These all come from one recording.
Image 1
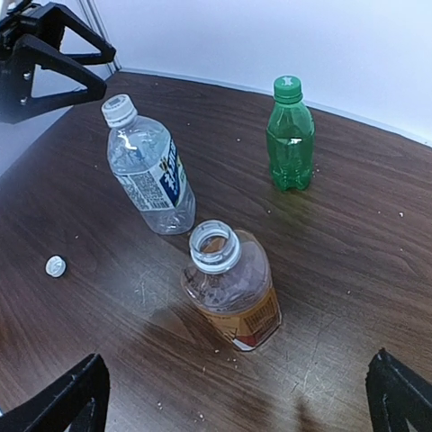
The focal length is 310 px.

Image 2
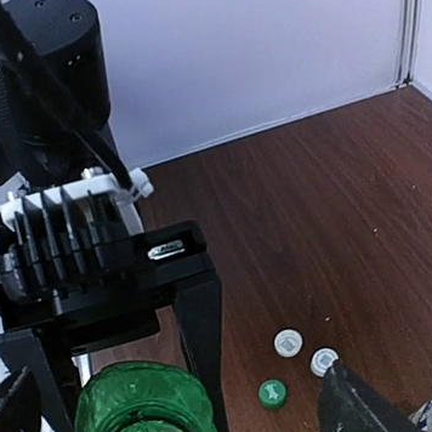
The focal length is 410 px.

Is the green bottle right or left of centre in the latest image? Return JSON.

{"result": "left"}

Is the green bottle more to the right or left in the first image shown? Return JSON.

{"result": "right"}

